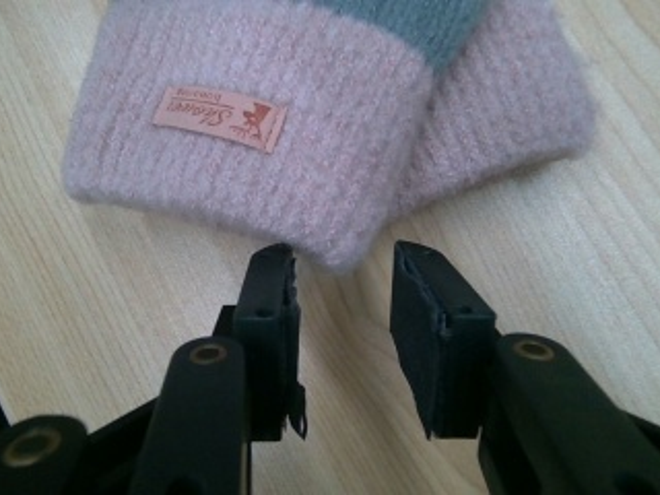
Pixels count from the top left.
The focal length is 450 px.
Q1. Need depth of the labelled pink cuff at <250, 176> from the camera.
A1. around 3.7 in

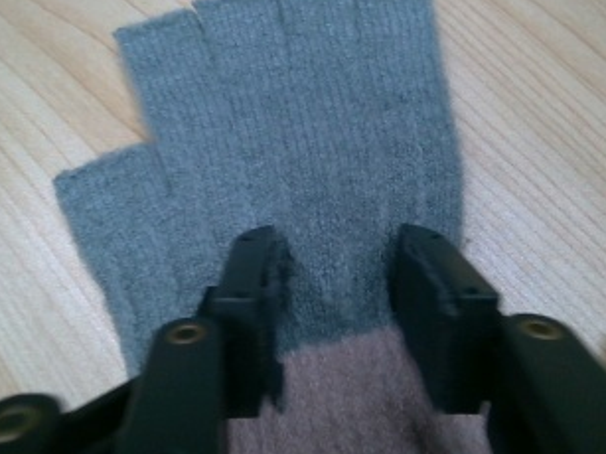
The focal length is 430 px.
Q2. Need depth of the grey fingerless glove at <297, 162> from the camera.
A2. around 4.8 in

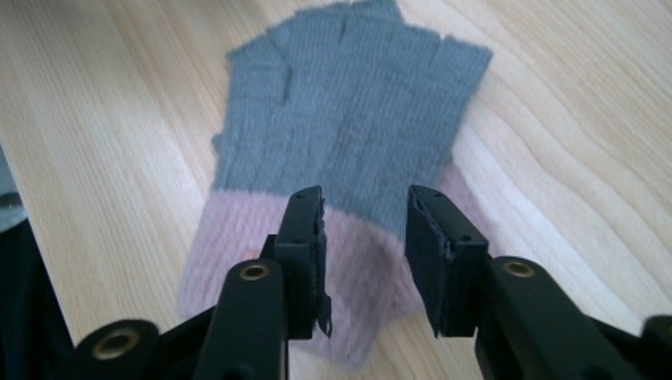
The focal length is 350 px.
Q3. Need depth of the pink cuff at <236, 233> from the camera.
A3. around 5.7 in

